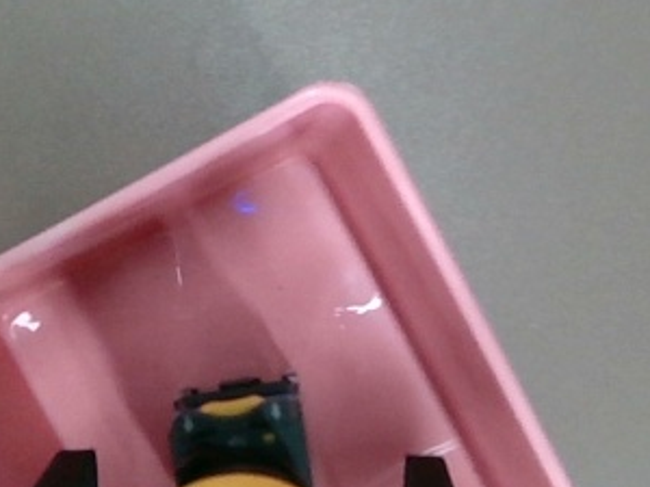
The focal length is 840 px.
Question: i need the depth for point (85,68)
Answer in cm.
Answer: 20.8 cm

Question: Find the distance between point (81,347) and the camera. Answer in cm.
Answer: 21.3 cm

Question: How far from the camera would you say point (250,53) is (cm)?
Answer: 21.0 cm

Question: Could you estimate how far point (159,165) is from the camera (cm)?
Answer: 21.2 cm

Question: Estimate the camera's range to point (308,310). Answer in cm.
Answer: 21.6 cm

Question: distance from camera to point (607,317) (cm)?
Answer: 22.4 cm

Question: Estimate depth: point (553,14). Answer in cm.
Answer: 21.5 cm

